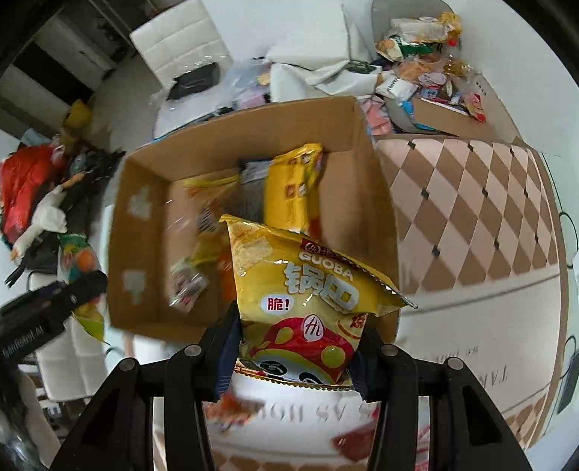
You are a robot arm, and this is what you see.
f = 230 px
distance from camera to the spot at (221, 55)	815 mm
the spot at (414, 298) depth	260 mm
the spot at (170, 311) range from camera	312 mm
the spot at (213, 79) camera distance	804 mm
depth at the spot at (232, 440)	254 mm
more distant: the spot at (371, 274) or the spot at (348, 67)	the spot at (348, 67)
d(the spot at (170, 311), the spot at (232, 440))	237 mm
